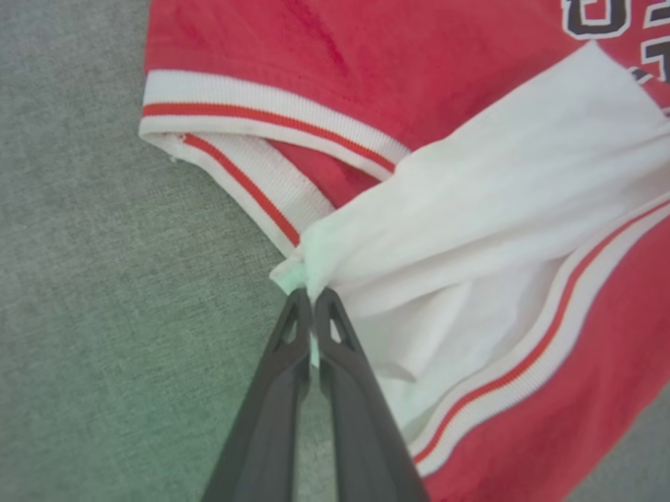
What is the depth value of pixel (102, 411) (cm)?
11.1 centimetres
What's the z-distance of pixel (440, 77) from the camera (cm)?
12.0 centimetres
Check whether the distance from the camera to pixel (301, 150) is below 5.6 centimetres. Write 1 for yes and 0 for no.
0
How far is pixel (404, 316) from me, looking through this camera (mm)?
112 millimetres
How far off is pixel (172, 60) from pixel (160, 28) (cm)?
1.3 centimetres
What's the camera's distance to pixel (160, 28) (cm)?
10.3 centimetres
